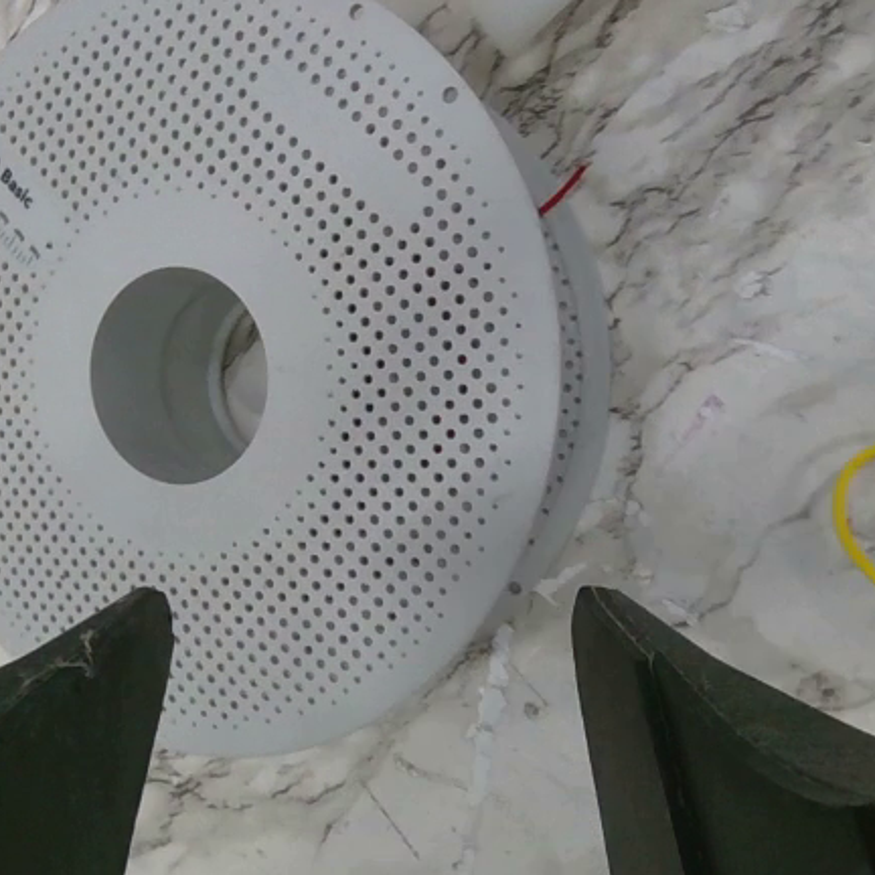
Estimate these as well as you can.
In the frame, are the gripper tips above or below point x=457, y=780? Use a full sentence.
The gripper tips appear above point x=457, y=780 in the frame.
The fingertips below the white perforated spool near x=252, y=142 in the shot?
Yes.
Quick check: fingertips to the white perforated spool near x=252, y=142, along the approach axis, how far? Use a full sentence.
The along-axis distance from the fingertips to the white perforated spool near x=252, y=142 works out to 0.114 meters.
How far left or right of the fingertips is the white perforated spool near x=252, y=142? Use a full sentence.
Compared with the fingertips, the white perforated spool near x=252, y=142 sits off to the side by 0.031 meters to the left.
